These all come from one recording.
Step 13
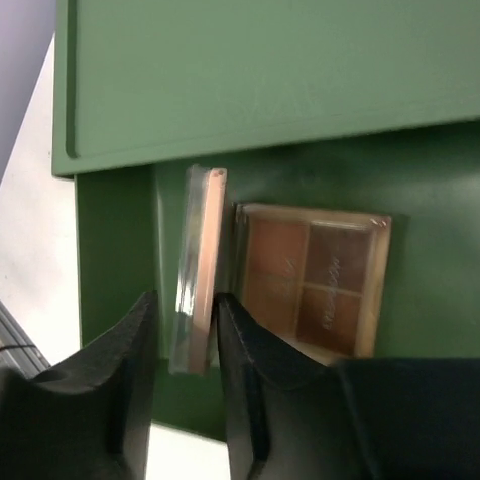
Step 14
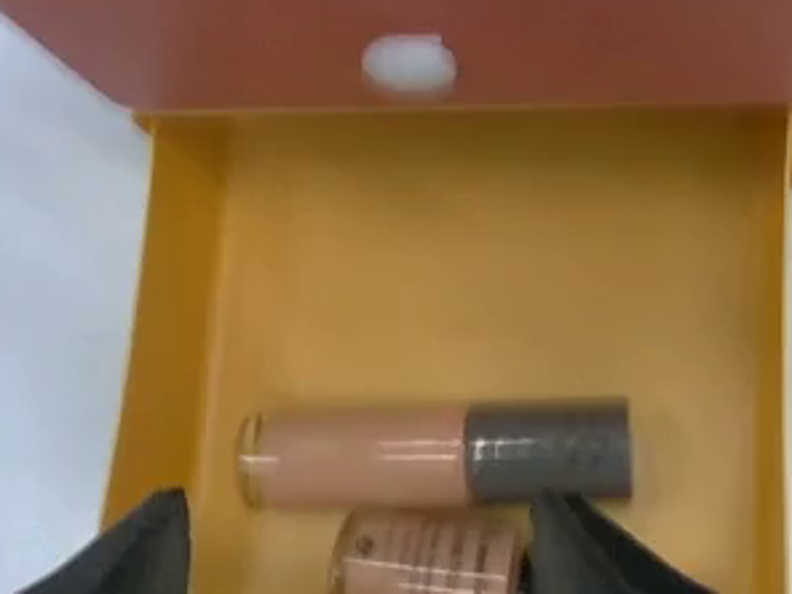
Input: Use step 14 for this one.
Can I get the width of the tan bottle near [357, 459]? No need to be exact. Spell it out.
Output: three centimetres
